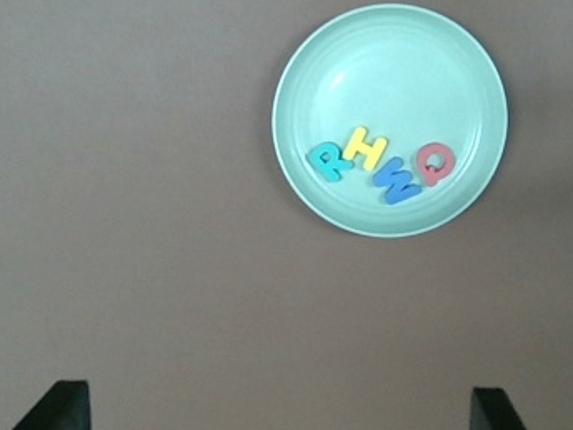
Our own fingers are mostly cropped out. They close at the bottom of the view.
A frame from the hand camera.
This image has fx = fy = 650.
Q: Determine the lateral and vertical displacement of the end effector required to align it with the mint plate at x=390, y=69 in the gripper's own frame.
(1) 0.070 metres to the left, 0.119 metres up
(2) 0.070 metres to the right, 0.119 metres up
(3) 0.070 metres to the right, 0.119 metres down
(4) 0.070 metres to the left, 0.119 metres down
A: 2
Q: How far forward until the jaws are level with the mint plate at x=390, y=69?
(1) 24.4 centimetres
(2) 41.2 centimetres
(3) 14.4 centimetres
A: 2
